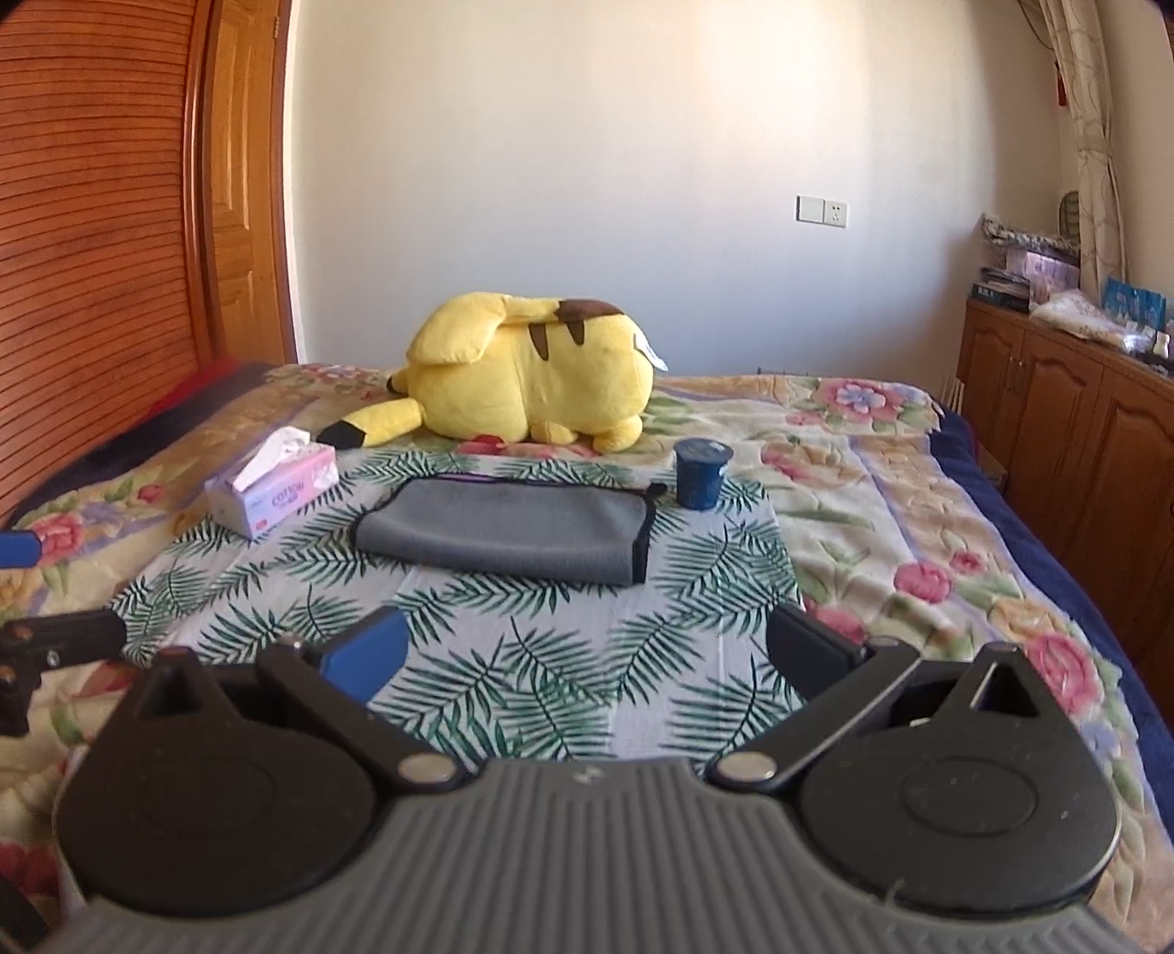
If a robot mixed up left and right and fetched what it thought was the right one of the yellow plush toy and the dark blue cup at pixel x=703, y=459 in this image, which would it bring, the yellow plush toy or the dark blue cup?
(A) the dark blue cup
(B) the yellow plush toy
B
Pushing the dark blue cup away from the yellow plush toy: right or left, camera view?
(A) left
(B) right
B
